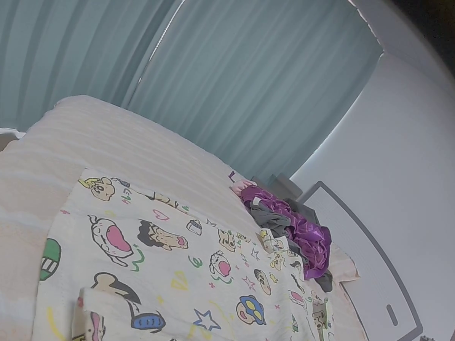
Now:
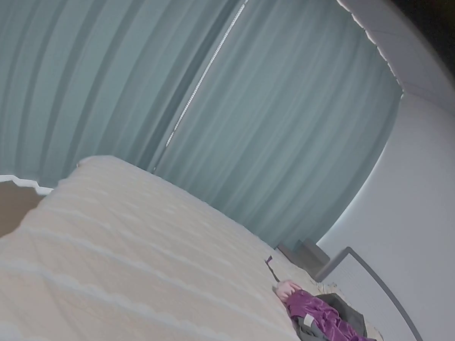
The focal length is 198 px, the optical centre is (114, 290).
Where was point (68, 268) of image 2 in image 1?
[69, 139]
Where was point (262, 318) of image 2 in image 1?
[211, 190]
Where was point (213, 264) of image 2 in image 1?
[172, 158]
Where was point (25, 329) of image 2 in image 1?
[52, 152]
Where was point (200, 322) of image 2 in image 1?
[156, 171]
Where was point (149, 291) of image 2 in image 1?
[120, 154]
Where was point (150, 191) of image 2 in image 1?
[122, 118]
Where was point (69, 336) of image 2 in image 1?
[75, 157]
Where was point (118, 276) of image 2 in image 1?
[100, 146]
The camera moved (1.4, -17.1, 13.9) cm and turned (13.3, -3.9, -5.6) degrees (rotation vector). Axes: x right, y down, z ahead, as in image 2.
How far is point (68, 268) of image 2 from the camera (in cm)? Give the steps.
Match in image 1: (69, 139)
Lens distortion: too large to triangulate
Estimated depth: about 20.7 cm
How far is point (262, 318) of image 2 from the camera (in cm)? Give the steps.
Match in image 1: (211, 190)
Lens distortion: too large to triangulate
Estimated depth: about 30.9 cm
